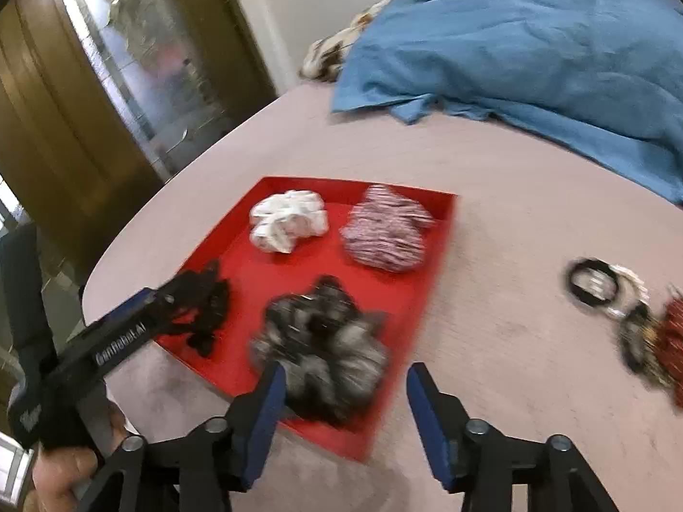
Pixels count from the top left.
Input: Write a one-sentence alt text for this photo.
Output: A gripper reaches over a pale surface where hair scrunchies sit in and beside a red tray.
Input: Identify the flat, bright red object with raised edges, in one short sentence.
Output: It is a shallow red tray.
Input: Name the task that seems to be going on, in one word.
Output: Sorting
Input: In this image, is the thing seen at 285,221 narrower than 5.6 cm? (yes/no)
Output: no
